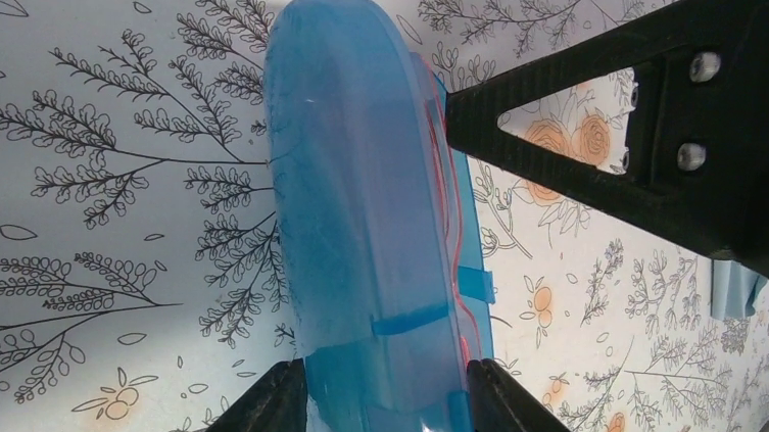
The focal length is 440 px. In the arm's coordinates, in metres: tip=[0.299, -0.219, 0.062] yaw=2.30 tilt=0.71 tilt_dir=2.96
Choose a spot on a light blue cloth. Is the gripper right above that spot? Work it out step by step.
Light blue cloth: pixel (737, 283)
Going straight down, the gripper lands at: (289, 329)
Offset right in the picture ≈ 0.338 m
Offset up in the picture ≈ -0.018 m, after correcting for the viewing angle (in raw pixels, the point is above the landing spot)
Picture right, in the arm's axes = (cos(yaw), sin(yaw)) = (cos(2.30), sin(2.30)) = (-0.666, 0.746)
Picture up, in the arm's axes = (-sin(yaw), cos(yaw)) = (-0.746, -0.666)
Move = offset right · picture right + offset up · picture up = 0.338 · (-0.666, 0.746) + (-0.018) · (-0.746, -0.666) = (-0.212, 0.264) m
Goal = tip + move = (0.299, -0.219) + (-0.212, 0.264) = (0.087, 0.045) m
Distance to move = √((-0.212)² + 0.264²) = 0.339 m
Lined up (within 0.02 m)? 0.339 ≥ 0.02, so no
